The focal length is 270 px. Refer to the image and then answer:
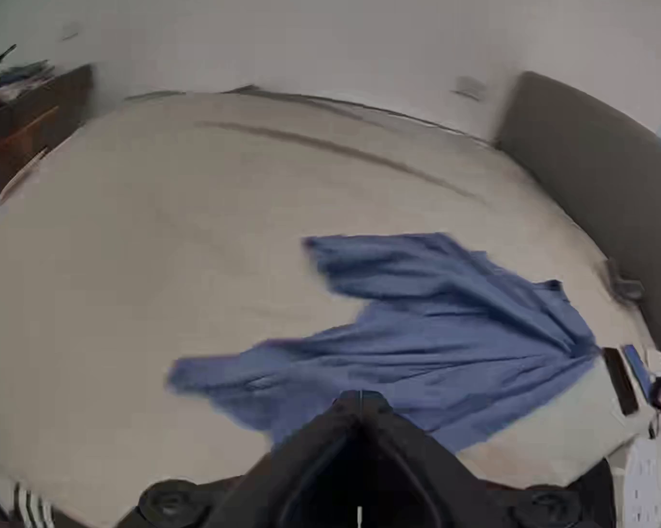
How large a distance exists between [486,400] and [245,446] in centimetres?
27.3

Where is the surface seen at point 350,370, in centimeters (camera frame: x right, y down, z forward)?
(2.0, 11.5, 27.9)

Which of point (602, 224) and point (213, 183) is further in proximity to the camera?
point (602, 224)

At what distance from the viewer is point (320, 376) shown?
273 mm

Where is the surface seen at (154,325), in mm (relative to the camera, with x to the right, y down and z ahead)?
(-221, 73, 294)

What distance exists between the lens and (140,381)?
0.245 meters

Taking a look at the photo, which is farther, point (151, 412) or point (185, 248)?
point (185, 248)

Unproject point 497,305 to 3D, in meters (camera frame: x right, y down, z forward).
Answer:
(0.252, 0.062, 0.360)

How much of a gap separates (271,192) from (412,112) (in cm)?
110.1

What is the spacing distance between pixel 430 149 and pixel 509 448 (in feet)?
2.885

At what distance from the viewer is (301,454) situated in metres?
0.066

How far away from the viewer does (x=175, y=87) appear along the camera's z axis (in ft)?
3.488

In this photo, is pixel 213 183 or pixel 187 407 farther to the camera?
pixel 213 183

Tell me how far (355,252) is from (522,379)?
0.307m

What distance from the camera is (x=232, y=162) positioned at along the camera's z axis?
1.913 feet

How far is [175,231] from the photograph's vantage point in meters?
0.411

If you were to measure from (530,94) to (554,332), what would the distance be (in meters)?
1.343

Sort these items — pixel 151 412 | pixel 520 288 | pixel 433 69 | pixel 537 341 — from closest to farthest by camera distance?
pixel 151 412 → pixel 537 341 → pixel 520 288 → pixel 433 69

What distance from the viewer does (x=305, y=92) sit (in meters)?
1.167

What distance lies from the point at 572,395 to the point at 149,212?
775 millimetres

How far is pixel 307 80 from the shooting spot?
112.3 cm

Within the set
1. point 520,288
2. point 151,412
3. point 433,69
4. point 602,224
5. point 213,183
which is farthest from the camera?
point 433,69

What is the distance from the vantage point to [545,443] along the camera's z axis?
0.218 meters
